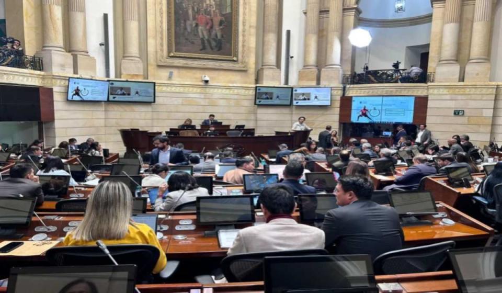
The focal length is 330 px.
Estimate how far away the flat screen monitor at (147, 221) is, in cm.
293.8
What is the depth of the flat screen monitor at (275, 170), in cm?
570.3
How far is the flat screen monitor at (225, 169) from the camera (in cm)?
591.0
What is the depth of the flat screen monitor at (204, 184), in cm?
432.8
